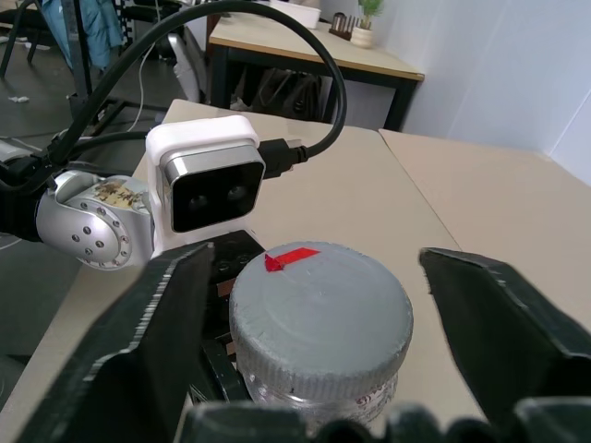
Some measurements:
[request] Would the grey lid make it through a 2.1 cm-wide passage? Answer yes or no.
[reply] No
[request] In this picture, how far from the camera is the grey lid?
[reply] Estimated at 9.7 cm.
